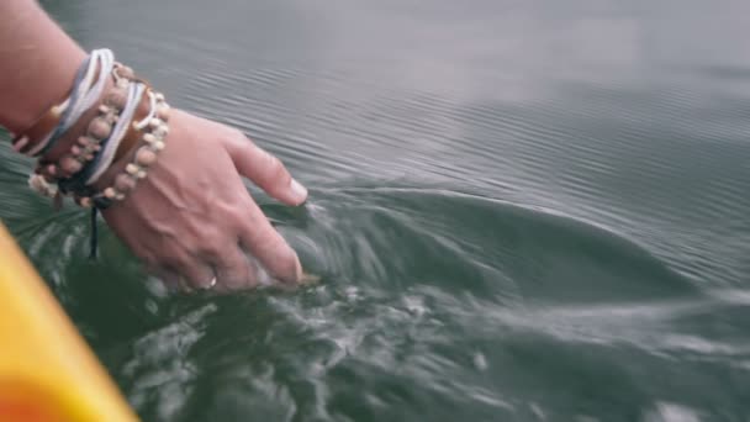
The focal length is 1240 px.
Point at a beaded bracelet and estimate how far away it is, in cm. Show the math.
Location: (140, 157)
Edge pixels: (100, 209), (168, 105)
Size in the image = √((168 − 100)² + (209 − 105)²) = 124 px
Real size ≈ 6.5 cm
Depth = focal length × real size / size in the image = 1240 × 6.5 / 124 = 65.0 cm
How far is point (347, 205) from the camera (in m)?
0.827
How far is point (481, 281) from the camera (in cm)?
75.2
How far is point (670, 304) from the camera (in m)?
0.760
